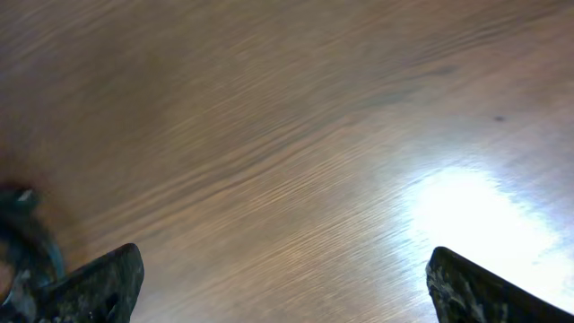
Question: Give me the range from the camera to pixel (542, 65).
a: 7.8 centimetres b: 14.1 centimetres c: 25.5 centimetres
Answer: c

Question: Give me the range from the camera to pixel (498, 96).
a: 40.8 centimetres b: 25.6 centimetres c: 16.1 centimetres
Answer: b

Question: Give me the range from the camera to pixel (204, 24).
a: 15.5 centimetres b: 10.0 centimetres c: 37.4 centimetres d: 24.1 centimetres
Answer: d

Question: Give me the range from the camera to pixel (17, 146).
a: 95.0 centimetres b: 24.6 centimetres c: 48.3 centimetres d: 186.9 centimetres
Answer: b

Question: Give me the range from the camera to pixel (144, 182).
a: 25.3 centimetres b: 45.3 centimetres
Answer: a

